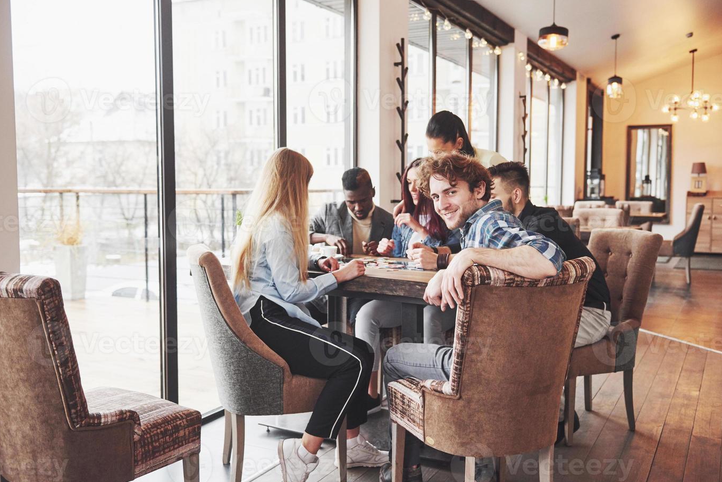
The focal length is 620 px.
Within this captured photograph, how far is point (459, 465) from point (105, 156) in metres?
2.16

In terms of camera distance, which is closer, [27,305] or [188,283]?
[27,305]

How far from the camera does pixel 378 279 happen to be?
7.88 ft

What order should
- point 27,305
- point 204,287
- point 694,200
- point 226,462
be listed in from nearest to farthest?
point 27,305 < point 204,287 < point 226,462 < point 694,200

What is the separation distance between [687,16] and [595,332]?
716 centimetres

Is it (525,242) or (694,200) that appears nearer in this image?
(525,242)

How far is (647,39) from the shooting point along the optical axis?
352 inches

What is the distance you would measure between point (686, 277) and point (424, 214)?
631cm

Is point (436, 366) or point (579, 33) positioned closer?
point (436, 366)

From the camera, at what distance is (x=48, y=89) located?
2680 millimetres

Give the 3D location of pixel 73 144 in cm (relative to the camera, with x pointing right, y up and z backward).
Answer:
(-131, 44, -287)

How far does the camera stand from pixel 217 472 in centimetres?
261

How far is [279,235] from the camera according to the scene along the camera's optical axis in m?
2.32

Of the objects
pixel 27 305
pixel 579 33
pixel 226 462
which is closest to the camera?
pixel 27 305

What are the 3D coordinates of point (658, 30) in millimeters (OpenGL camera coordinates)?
(4146, 2925, -8634)

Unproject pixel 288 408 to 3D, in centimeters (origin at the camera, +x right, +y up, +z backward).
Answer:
(-26, -61, -227)

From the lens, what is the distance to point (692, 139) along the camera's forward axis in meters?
11.7

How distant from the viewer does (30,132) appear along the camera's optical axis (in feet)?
8.71

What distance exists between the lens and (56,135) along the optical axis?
277 cm

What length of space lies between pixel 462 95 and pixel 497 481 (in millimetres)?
5045

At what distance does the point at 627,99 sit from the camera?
12325 millimetres

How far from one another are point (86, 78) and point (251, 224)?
1.18 metres

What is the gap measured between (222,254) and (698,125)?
10.7 metres
